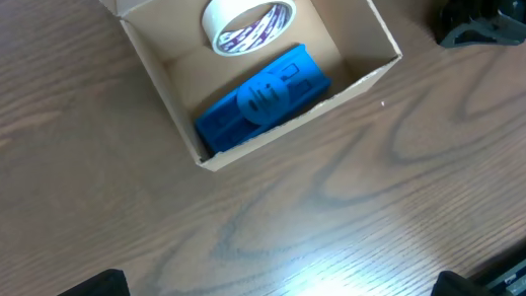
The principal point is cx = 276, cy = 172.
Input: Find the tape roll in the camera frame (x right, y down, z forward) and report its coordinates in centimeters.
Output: -0.1, -15.3, 32.7
